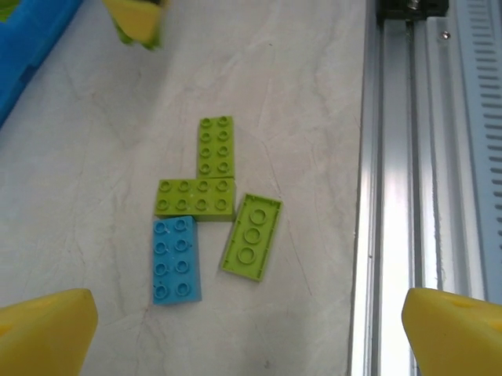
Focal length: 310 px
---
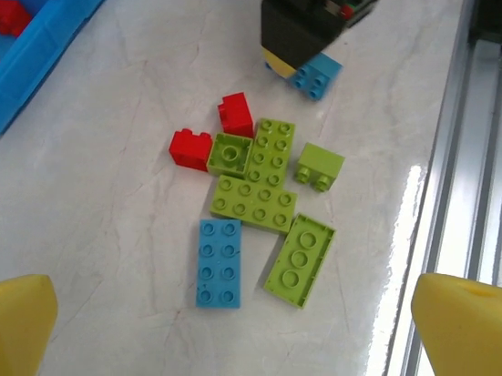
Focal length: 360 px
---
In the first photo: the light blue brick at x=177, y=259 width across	34 mm.
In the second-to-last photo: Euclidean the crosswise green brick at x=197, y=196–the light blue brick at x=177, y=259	52 mm.
